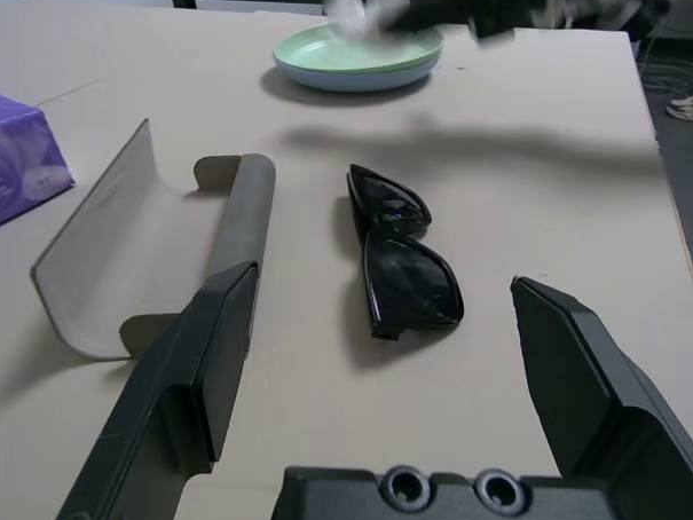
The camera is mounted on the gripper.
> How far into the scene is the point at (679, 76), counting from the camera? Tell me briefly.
Roughly 2429 mm from the viewpoint.
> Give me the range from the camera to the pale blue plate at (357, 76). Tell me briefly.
445 mm.
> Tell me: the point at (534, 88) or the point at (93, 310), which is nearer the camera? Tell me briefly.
I'd say the point at (93, 310).
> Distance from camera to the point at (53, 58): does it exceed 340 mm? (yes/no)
yes
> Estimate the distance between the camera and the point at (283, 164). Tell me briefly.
I'd estimate 366 mm.
